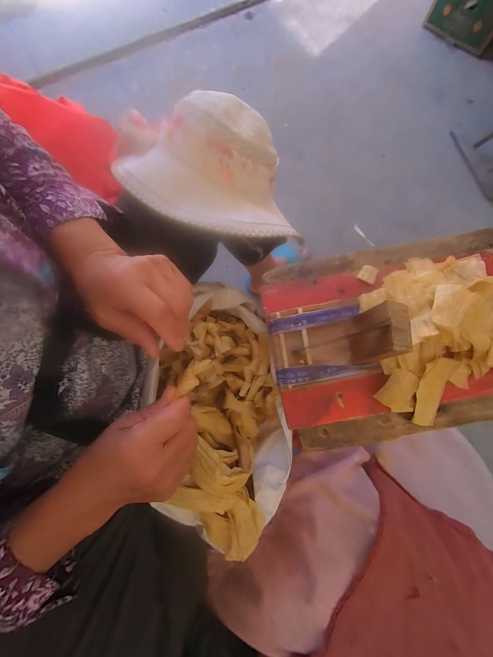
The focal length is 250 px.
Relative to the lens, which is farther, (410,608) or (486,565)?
(486,565)

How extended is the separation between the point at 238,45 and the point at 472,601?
1.83 metres

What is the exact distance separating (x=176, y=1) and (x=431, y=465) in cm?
201.3

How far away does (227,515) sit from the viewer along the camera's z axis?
13.51 inches

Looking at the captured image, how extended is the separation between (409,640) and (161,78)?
174.7 centimetres

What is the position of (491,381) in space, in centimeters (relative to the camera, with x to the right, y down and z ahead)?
(27.2, 6.0, 27.3)

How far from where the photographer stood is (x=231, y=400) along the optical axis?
388 mm

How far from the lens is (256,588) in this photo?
0.42 m

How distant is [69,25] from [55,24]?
0.171 ft

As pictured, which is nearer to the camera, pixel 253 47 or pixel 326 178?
pixel 326 178

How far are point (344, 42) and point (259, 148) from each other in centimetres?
119.1

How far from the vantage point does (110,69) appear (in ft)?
3.43

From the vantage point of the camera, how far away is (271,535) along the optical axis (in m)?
0.47

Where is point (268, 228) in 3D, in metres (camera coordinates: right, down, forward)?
(0.031, -0.136, 0.344)

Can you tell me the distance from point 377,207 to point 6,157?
894mm

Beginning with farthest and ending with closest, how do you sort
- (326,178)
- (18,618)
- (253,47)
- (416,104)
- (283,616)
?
(253,47)
(416,104)
(326,178)
(283,616)
(18,618)

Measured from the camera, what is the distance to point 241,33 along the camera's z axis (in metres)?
1.08

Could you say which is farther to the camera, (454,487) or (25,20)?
(25,20)

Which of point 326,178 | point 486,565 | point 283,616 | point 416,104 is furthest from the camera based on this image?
point 416,104

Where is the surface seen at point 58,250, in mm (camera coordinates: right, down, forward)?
(-188, -77, 250)

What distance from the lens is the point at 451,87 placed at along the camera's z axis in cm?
97.1

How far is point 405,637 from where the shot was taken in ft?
1.21

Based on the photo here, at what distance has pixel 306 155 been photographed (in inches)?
35.02
